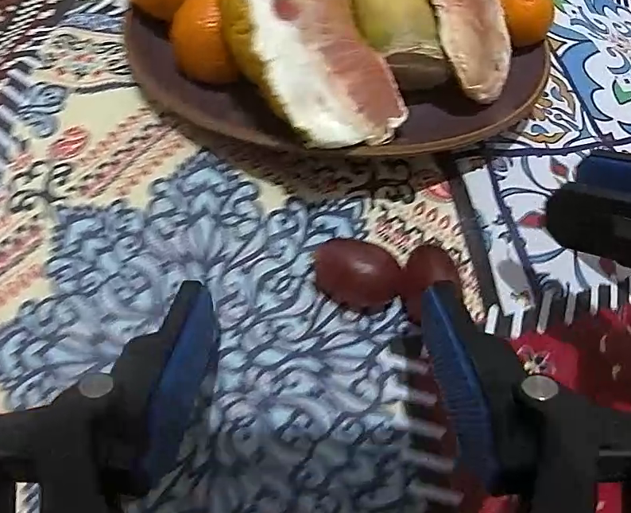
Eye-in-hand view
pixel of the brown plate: (x=209, y=98)
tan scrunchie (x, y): Can't see any tan scrunchie.
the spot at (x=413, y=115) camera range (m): 0.174
